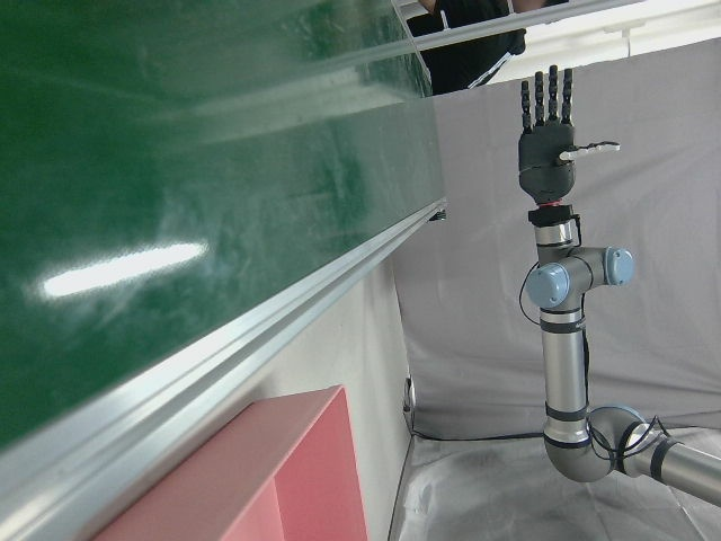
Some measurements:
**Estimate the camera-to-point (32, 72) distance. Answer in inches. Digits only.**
3.4

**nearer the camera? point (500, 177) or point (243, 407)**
point (243, 407)

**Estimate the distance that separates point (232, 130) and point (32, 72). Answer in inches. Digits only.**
2.8

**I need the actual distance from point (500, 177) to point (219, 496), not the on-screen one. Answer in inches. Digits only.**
47.1

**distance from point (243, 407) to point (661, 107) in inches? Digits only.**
49.5

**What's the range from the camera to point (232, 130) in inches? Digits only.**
6.1

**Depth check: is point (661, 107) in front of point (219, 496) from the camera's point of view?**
no

